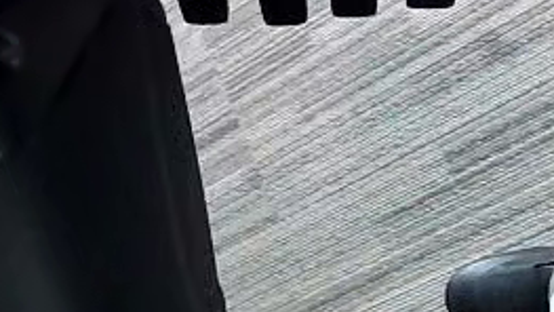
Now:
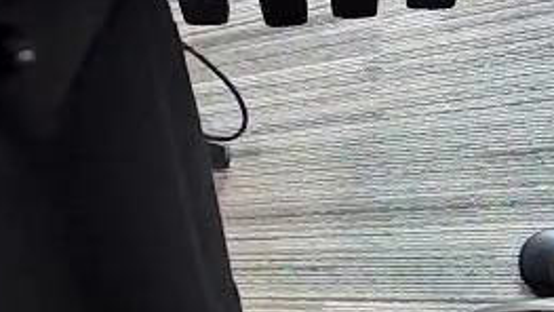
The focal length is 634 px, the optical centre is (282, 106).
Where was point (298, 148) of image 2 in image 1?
hidden
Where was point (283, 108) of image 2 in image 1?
hidden
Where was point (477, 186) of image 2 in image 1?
[385, 252]
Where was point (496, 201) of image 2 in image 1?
[406, 259]
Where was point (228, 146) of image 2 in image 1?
hidden
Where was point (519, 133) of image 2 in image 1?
[402, 190]
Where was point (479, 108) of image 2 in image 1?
[359, 179]
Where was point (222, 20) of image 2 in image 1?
on the gripper
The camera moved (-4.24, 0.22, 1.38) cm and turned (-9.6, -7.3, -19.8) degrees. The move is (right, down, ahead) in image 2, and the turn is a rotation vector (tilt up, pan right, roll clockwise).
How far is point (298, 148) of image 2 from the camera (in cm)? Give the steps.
In image 1: hidden, so can't triangulate
Depth ~ 67.9 cm
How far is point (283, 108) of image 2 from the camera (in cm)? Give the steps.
In image 1: hidden, so can't triangulate
Depth ~ 69.8 cm
